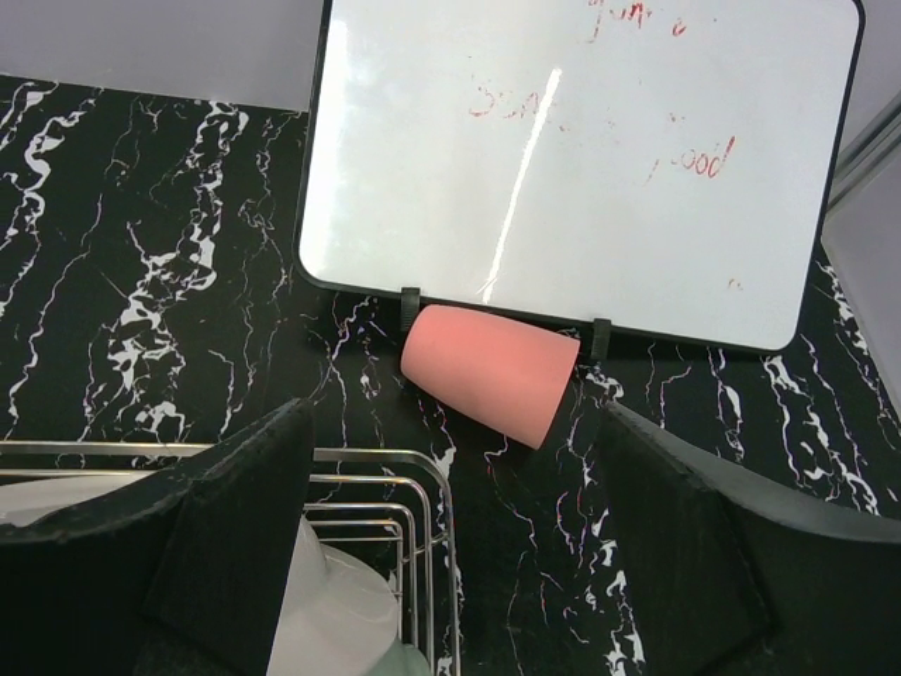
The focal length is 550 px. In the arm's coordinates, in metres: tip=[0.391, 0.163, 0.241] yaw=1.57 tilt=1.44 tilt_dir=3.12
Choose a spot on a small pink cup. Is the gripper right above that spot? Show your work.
Small pink cup: pixel (490, 373)
Where the gripper would land: (409, 569)
Offset right in the picture ~ 0.043 m
Offset up in the picture ~ 0.106 m
Picture right, in the arm's axes = (cos(yaw), sin(yaw)) = (cos(1.57), sin(1.57)) = (0.001, 1.000)
Picture up, in the arm's axes = (-sin(yaw), cos(yaw)) = (-1.000, 0.001)
Move = offset right * picture right + offset up * picture up = 0.043 * (0.001, 1.000) + 0.106 * (-1.000, 0.001) = (-0.106, 0.043) m
Goal = tip + move = (0.391, 0.163) + (-0.106, 0.043) = (0.285, 0.206) m
Distance to move = sqrt((-0.106)**2 + 0.043**2) = 0.114 m
Lined up (within 0.02 m)? 0.114 >= 0.02, so no
